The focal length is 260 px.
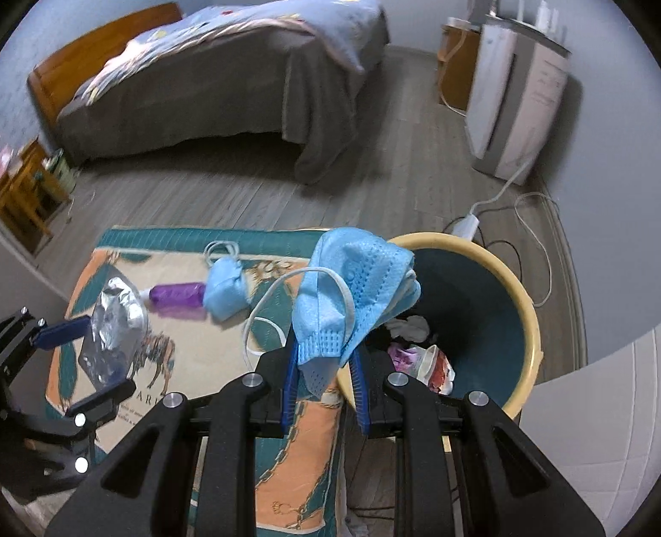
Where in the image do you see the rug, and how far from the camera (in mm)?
(303,449), 215 mm

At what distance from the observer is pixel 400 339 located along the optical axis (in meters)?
0.420

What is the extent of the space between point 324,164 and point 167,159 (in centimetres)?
74.8

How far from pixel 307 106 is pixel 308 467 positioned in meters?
0.741

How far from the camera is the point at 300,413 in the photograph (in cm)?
23.4

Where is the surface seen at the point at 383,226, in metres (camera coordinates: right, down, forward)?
(0.141, -0.111, 0.676)

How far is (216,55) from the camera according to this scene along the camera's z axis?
52.5 cm

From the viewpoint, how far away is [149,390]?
0.249 m

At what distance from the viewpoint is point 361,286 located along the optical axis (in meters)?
0.101

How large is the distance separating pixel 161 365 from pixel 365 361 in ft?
1.001

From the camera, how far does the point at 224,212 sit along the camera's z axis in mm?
730

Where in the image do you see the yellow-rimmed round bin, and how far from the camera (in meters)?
(528, 313), 0.253 meters

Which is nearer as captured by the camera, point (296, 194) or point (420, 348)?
point (420, 348)

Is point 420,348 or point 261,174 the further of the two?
point 261,174

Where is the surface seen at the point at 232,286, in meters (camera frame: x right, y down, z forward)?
(-0.112, 0.020, 0.283)

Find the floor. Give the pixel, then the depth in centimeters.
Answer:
[243, 194], 76.7 centimeters

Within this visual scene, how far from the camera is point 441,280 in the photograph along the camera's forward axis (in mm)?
354

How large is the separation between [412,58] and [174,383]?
2955mm

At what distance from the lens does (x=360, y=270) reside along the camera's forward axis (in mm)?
102

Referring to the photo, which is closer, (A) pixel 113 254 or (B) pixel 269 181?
(A) pixel 113 254
